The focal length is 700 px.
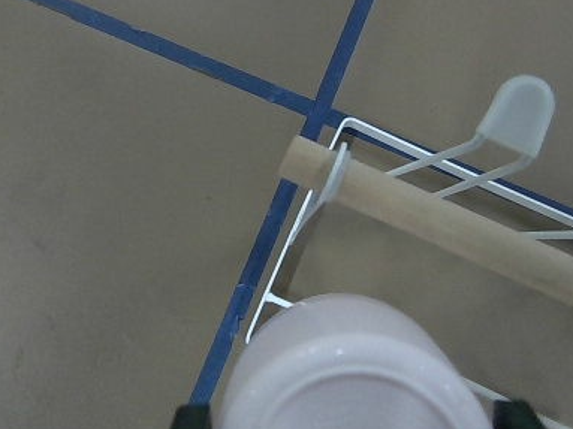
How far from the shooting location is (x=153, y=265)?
366 mm

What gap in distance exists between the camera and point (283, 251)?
1.210 feet

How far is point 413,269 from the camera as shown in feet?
1.216

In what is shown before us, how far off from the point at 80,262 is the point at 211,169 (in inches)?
3.29

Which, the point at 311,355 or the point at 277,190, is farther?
the point at 277,190

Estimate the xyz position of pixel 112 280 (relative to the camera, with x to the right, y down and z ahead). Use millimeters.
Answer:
(-90, 34, 365)

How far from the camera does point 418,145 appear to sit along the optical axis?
379 millimetres

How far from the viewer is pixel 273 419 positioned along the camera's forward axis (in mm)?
148

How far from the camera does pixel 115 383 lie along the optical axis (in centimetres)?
35.8

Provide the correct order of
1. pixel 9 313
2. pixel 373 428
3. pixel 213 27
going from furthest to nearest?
pixel 213 27, pixel 9 313, pixel 373 428

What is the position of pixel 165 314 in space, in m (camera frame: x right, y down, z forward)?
(-0.063, 0.052, 0.363)

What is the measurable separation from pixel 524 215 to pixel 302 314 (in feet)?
0.794

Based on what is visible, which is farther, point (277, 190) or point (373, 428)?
point (277, 190)

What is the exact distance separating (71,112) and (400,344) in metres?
0.277

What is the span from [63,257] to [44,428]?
8.5cm

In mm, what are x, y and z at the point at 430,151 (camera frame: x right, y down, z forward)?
(79, -34, 379)

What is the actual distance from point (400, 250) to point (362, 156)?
0.179 feet

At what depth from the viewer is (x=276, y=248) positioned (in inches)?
14.54

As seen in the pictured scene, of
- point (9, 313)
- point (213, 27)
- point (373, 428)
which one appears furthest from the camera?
point (213, 27)

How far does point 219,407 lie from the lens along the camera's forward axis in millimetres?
357

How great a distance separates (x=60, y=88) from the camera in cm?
37.7

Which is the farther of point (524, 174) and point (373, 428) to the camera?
point (524, 174)

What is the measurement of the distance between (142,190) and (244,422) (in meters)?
0.239
